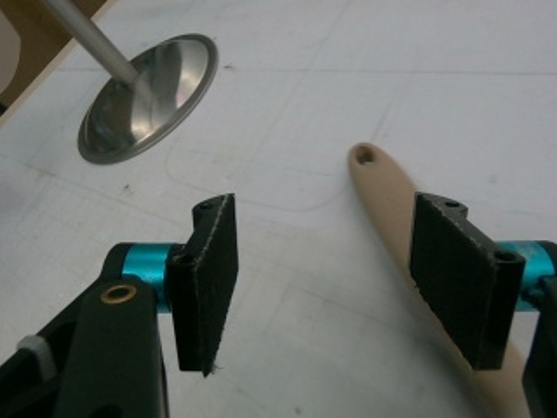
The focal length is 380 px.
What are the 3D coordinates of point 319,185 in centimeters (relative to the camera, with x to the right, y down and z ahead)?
(2.1, -1.2, 19.3)

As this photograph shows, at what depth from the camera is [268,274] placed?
17.9 centimetres

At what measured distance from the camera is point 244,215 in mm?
205

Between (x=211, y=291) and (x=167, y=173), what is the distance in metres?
0.191

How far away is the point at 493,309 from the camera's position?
69mm

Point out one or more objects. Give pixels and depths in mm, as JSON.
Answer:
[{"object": "handle", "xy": [387, 197], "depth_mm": 158}]

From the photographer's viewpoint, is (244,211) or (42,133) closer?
(244,211)

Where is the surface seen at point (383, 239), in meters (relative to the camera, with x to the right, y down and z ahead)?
(0.043, 0.013, 0.155)

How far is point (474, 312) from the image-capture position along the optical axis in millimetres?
74

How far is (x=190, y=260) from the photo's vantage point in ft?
0.242

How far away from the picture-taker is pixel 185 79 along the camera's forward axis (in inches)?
11.83

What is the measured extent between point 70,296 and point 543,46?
29.2 centimetres

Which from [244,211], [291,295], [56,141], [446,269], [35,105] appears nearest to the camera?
[446,269]

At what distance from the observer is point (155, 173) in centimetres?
26.3

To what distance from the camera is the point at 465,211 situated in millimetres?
90

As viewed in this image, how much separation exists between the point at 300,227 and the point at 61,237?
0.188 m

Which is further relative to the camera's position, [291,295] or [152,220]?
[152,220]

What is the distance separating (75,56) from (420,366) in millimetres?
512
